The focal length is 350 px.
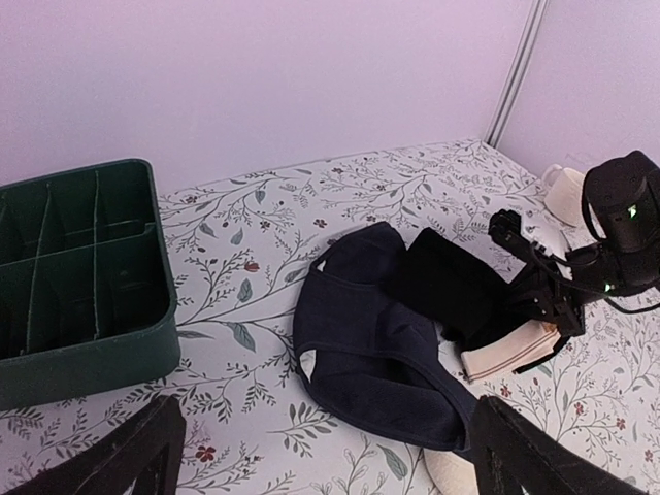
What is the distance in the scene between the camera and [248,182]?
493 mm

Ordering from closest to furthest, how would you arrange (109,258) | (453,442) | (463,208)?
(453,442) < (109,258) < (463,208)

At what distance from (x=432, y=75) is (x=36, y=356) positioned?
0.700 meters

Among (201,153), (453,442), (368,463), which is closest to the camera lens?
(453,442)

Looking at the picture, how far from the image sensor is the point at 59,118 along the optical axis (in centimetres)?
29.3

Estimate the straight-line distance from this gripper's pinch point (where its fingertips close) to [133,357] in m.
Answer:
0.182

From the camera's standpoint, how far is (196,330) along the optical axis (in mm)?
301

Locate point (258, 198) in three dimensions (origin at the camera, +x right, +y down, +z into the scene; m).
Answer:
(-0.092, -0.060, 0.466)

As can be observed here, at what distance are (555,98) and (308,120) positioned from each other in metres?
0.631

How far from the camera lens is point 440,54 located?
1.868 feet

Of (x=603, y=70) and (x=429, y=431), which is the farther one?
(x=603, y=70)

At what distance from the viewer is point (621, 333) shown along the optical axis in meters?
0.383

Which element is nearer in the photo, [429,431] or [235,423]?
[429,431]

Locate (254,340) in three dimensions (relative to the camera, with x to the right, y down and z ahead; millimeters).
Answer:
(-66, 89, 305)

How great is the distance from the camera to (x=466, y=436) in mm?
206

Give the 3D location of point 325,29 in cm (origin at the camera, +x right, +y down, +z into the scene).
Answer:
(-0.2, -29.1, 42.1)

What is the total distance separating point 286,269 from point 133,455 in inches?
12.38

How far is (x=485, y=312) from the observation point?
1.120 ft

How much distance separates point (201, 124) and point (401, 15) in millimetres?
352

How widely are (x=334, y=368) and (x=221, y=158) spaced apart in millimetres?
321

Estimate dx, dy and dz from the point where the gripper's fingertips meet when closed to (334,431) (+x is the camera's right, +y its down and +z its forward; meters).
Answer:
(0.006, 0.099, 0.160)

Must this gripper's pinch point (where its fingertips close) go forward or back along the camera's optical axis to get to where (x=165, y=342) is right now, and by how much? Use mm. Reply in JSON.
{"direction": "forward", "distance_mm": 130}

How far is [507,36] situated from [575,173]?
35.0 cm

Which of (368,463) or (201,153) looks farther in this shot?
(201,153)

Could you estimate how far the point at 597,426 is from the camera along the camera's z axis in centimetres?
27.0

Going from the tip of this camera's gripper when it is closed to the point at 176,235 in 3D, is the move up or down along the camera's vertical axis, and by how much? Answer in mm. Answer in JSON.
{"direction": "up", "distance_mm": 60}

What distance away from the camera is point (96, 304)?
22.1cm
